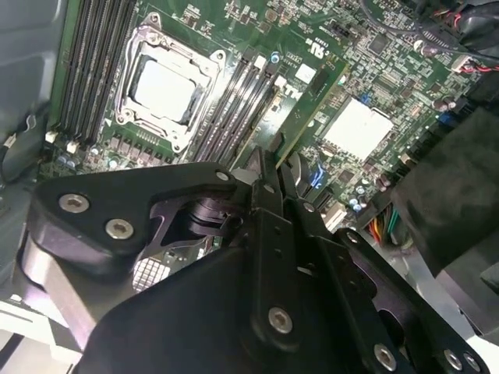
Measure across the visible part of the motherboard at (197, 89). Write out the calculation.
Physical span ~ 32.1 cm
Opposite edges: (57, 65), (427, 129)
Apparent span = sqrt((427 - 57)**2 + (129 - 65)**2) = 375 px
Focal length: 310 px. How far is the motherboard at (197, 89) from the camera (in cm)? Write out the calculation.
Depth = focal length * physical span / apparent span = 310 * 32.1 / 375 = 26.5 cm
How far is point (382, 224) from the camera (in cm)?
28.7
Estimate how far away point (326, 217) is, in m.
0.316
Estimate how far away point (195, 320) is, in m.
0.064
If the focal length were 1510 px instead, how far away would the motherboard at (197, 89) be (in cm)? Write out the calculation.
Depth = focal length * physical span / apparent span = 1510 * 32.1 / 375 = 129.3 cm
